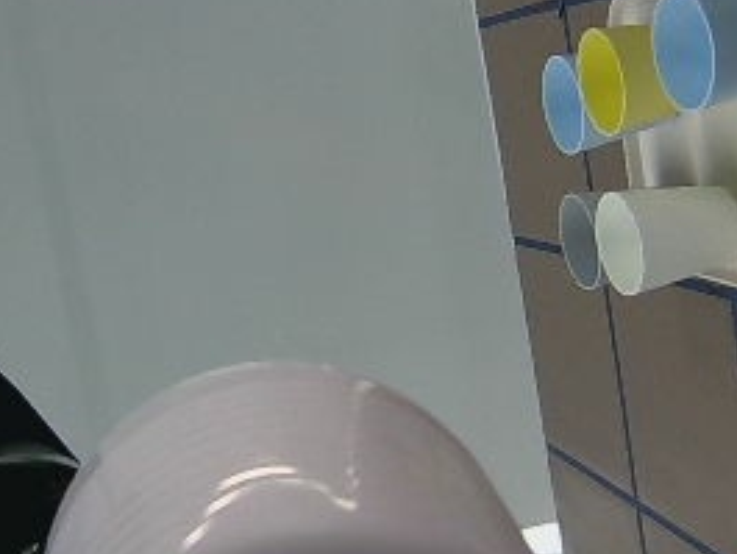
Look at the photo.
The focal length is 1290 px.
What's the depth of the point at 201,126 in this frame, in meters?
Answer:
2.18
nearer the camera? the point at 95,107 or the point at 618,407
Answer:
point at 618,407
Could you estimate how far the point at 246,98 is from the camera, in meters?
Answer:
2.19
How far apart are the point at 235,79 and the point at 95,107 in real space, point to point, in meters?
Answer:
0.24
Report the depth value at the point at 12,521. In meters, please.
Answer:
0.27
